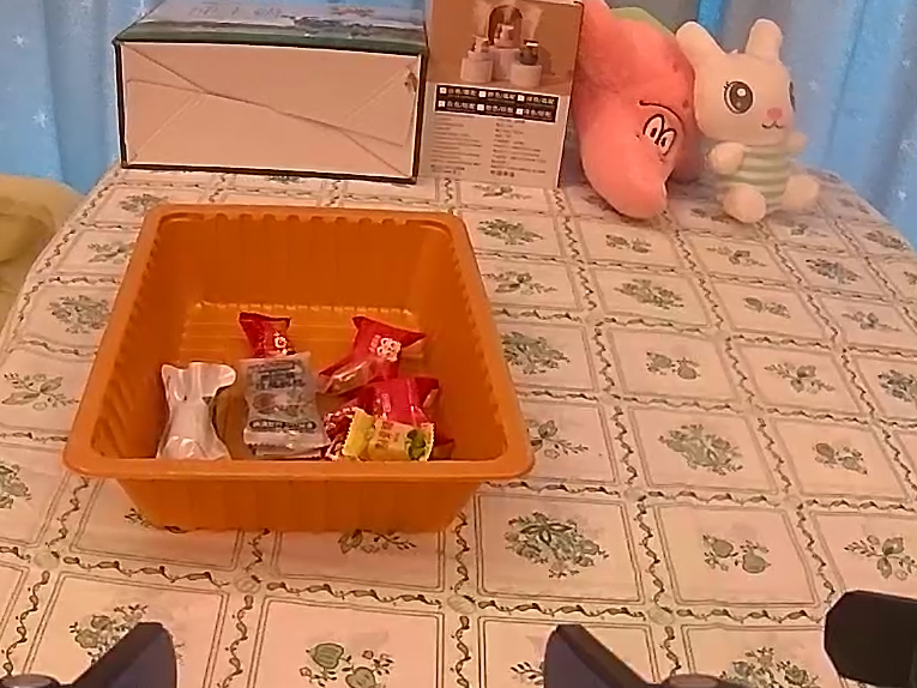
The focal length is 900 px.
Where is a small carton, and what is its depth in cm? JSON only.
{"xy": [500, 36], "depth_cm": 73.4}
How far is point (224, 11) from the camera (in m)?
0.826
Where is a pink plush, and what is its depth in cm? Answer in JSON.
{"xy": [633, 95], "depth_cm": 77.3}
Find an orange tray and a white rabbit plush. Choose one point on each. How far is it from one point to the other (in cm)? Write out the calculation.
Orange tray: at (320, 269), depth ≈ 61.4 cm
White rabbit plush: at (746, 95), depth ≈ 72.7 cm
Gap across the image ≈ 42.6 cm
Depth gap = 72.7 − 61.4 = 11.3 cm
Distance = √(gap across the image² + depth gap²) = √(42.6² + 11.3²) = 44.1 cm
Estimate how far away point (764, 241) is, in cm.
76.2
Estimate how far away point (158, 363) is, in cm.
52.8
